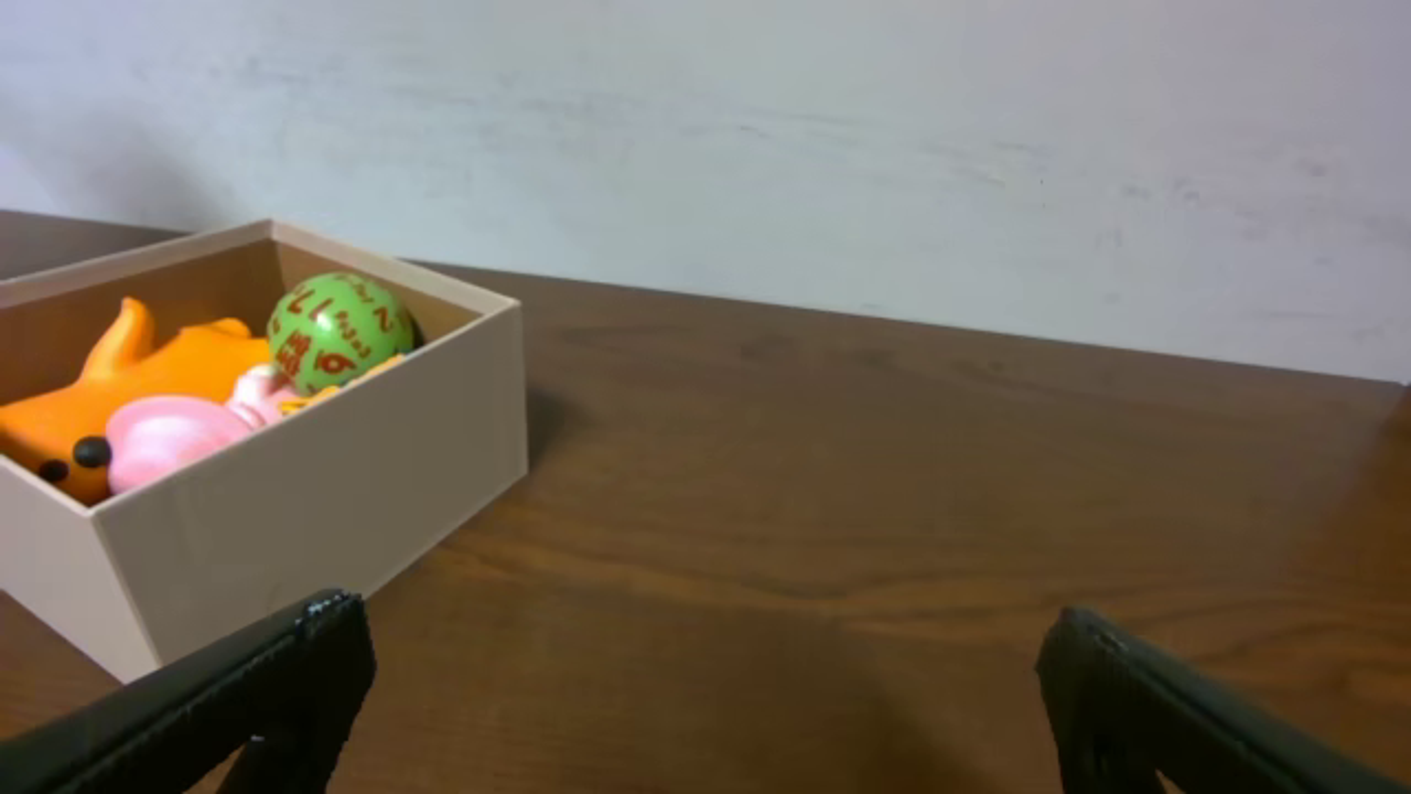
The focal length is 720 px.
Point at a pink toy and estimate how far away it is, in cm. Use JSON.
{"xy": [168, 431], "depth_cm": 28.5}
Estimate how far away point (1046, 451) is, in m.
0.454
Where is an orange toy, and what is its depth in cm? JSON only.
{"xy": [51, 422], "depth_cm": 29.2}
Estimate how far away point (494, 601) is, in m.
0.310
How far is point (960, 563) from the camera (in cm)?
35.7
